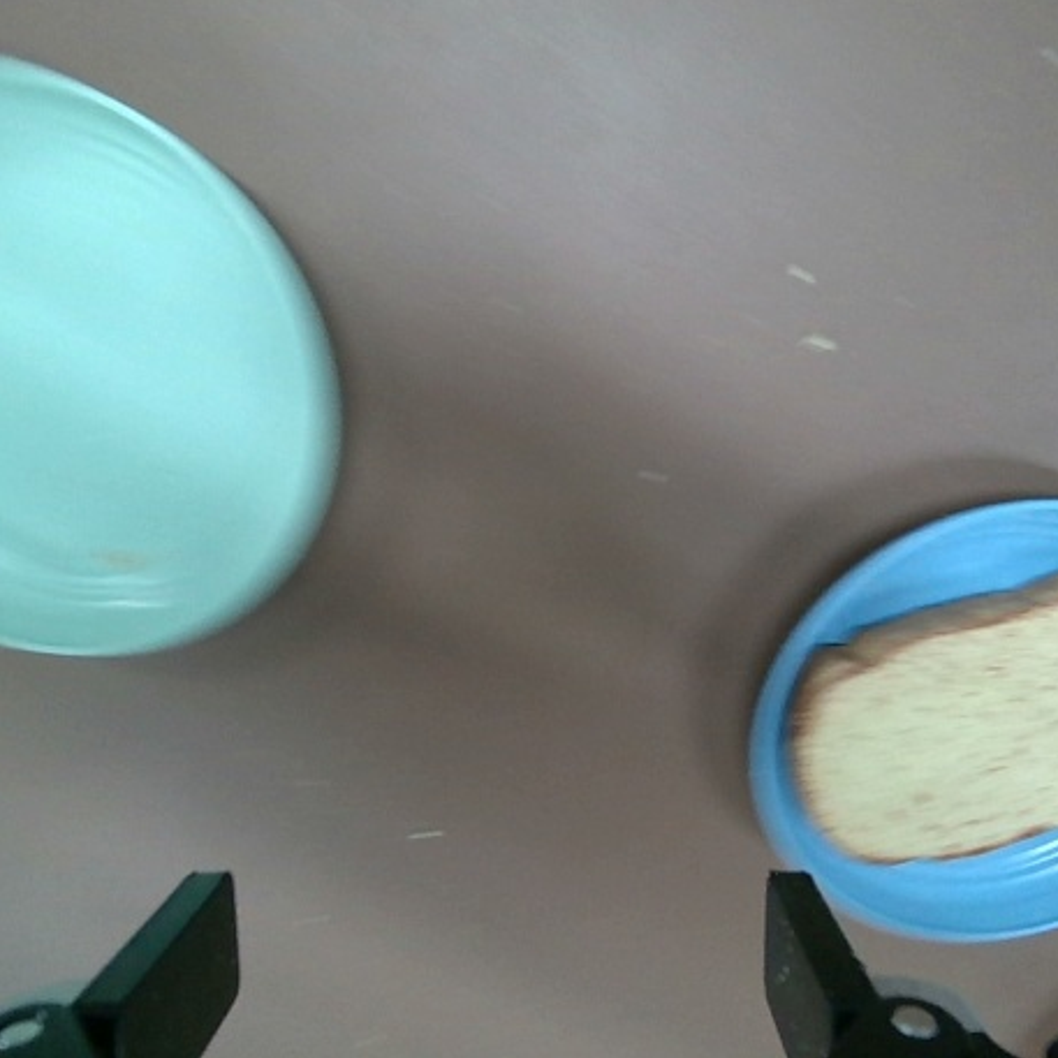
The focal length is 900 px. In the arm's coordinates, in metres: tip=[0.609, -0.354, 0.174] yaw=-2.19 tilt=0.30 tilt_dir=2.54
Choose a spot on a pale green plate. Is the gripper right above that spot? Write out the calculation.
Pale green plate: pixel (31, 334)
Where the gripper would land: (528, 539)
Offset right in the picture ≈ -0.164 m
Offset up in the picture ≈ 0.078 m
Picture right, in the arm's axes = (cos(yaw), sin(yaw)) = (cos(-2.19), sin(-2.19)) = (-0.580, -0.814)
Picture up, in the arm's axes = (-sin(yaw), cos(yaw)) = (0.814, -0.580)
Move = offset right × picture right + offset up × picture up = -0.164 × (-0.580, -0.814) + 0.078 × (0.814, -0.580) = (0.159, 0.088) m
New position = tip + move = (0.609, -0.354) + (0.159, 0.088) = (0.768, -0.266) m
Distance to move = √(0.159² + 0.088²) = 0.182 m
Lined up (within 0.02 m)? 0.182 ≥ 0.02, so no
